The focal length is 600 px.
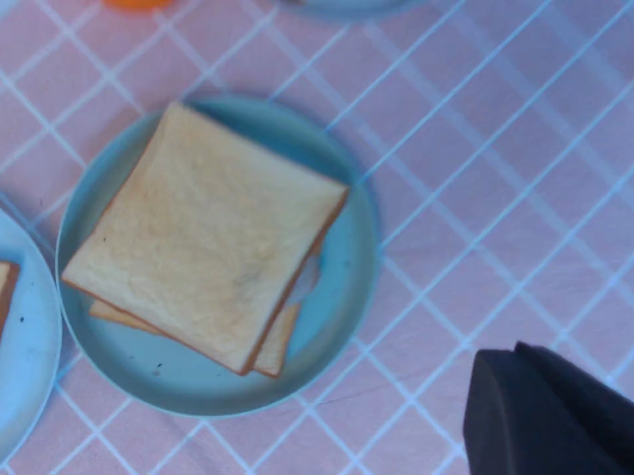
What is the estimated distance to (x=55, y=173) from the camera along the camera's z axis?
37.3 cm

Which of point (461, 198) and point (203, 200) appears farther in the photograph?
point (461, 198)

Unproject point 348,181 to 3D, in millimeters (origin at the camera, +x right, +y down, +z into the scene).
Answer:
(20, -36, 381)

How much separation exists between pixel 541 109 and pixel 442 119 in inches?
2.86

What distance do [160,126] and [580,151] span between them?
0.951 ft

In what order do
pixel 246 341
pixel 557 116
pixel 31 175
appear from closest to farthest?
pixel 246 341, pixel 31 175, pixel 557 116

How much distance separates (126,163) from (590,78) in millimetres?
333

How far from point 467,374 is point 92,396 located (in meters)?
0.23

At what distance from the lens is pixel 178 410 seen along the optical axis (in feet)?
1.11

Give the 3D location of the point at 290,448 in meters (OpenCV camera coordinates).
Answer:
(-0.016, 0.127, 0.355)

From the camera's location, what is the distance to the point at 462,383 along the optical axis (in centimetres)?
38.2

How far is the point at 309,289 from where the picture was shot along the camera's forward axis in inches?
14.25

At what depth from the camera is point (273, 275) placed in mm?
329

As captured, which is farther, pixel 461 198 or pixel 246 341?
pixel 461 198

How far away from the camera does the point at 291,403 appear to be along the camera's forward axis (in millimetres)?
362

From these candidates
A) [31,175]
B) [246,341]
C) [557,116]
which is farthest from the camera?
[557,116]

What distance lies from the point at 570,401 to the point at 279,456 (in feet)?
0.93

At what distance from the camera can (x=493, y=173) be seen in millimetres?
420

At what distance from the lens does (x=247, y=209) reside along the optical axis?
13.27 inches

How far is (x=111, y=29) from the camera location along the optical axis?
1.313ft

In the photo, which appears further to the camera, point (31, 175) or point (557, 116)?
point (557, 116)

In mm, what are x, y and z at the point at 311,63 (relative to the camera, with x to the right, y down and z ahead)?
(-4, -121, 417)

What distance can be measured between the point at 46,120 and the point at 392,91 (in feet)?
0.77
